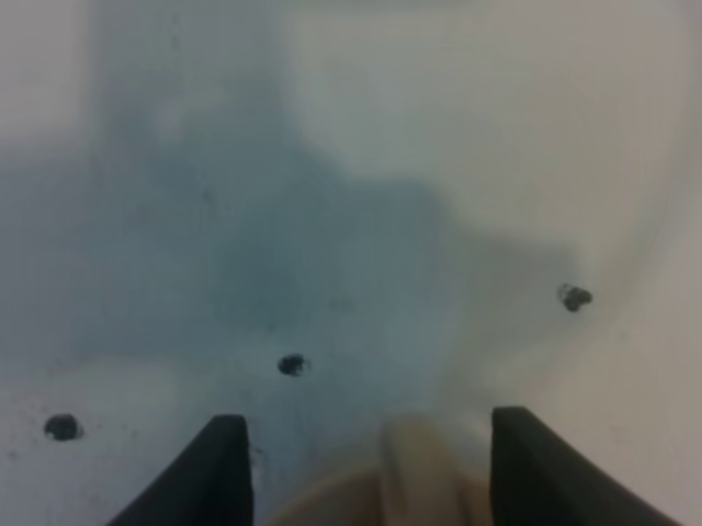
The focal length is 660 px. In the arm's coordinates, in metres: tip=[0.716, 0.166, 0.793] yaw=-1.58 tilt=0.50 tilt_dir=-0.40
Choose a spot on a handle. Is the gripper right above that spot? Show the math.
Handle: pixel (419, 468)
Where the gripper would land: (331, 395)
Error right in the image ≈ 0.022 m
Error up in the image ≈ -0.018 m
Image right, in the arm's axes = (cos(yaw), sin(yaw)) = (cos(-1.58), sin(-1.58)) = (-0.009, -1.000)
Image up, in the arm's axes = (-sin(yaw), cos(yaw)) = (1.000, -0.009)
Move = error right × image right + error up × image up = 0.022 × (-0.009, -1.000) + (-0.018) × (1.000, -0.009) = (-0.018, -0.022) m
Target = tip + move = (0.716, 0.166) + (-0.018, -0.022) = (0.698, 0.144) m
Length of the move = √((-0.018)² + (-0.022)²) = 0.028 m
Lined up (within 0.02 m)? 0.028 ≥ 0.02, so no
